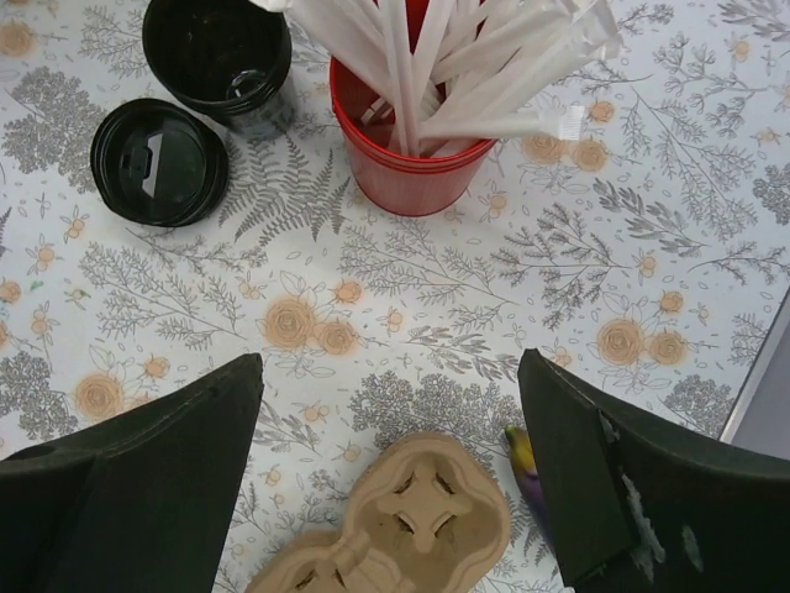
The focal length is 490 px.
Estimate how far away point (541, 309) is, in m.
0.410
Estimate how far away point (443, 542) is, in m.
0.367
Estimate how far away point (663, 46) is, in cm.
41.3
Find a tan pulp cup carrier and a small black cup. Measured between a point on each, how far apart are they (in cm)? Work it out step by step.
Tan pulp cup carrier: at (395, 531), depth ≈ 36.0 cm
Small black cup: at (219, 50), depth ≈ 34.6 cm
Difference across the image ≈ 37.5 cm
Depth difference = 36.0 - 34.6 = 1.4 cm
Total distance = √(difference across the image² + depth difference²) = √(37.5² + 1.4²) = 37.5 cm
